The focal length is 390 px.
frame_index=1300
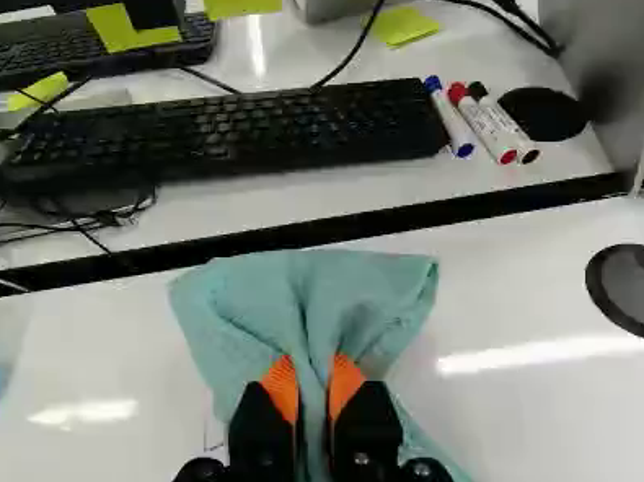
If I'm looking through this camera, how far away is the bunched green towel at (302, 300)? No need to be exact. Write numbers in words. seventeen centimetres
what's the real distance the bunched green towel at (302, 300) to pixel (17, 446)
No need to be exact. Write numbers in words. twenty-five centimetres
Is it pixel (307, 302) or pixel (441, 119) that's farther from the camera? pixel (441, 119)
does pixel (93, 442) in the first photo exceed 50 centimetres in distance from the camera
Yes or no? no
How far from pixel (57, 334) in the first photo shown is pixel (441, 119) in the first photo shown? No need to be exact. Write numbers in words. forty centimetres
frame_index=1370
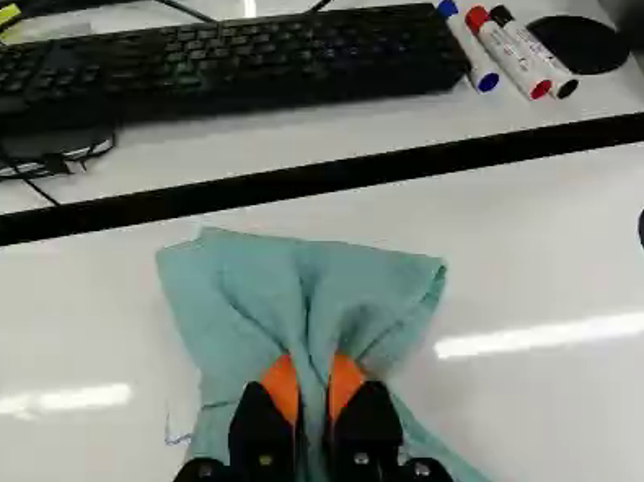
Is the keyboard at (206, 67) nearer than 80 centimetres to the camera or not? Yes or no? yes
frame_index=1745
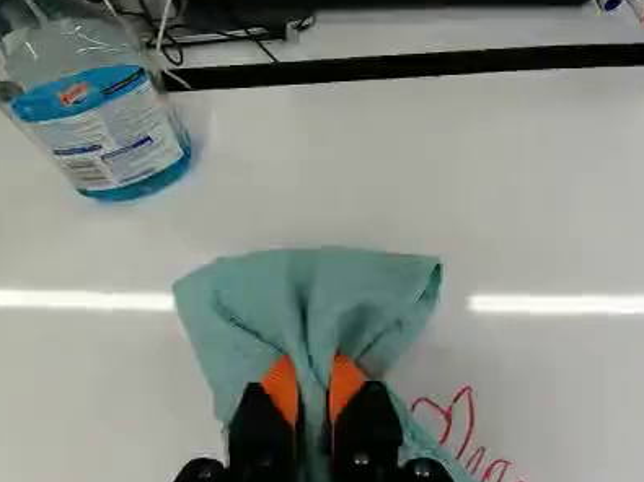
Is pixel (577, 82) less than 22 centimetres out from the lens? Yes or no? no
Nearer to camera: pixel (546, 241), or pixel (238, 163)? pixel (546, 241)
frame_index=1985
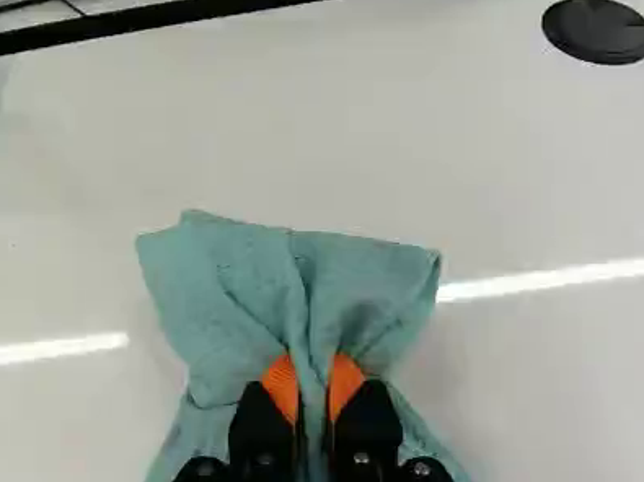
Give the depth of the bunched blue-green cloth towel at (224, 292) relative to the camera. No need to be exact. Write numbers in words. seventeen centimetres
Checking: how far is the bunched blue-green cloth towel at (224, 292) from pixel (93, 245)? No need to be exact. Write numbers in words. fourteen centimetres
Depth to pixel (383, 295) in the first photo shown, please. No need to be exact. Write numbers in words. seventeen centimetres
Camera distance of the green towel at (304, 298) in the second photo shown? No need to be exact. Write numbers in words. seventeen centimetres
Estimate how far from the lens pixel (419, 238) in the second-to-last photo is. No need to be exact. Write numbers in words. thirty-three centimetres
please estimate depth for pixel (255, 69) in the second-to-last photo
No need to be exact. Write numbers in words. forty-four centimetres
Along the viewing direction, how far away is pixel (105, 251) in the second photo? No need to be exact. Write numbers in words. twenty-seven centimetres
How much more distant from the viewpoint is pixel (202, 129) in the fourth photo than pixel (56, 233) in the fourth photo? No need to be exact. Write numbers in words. five centimetres
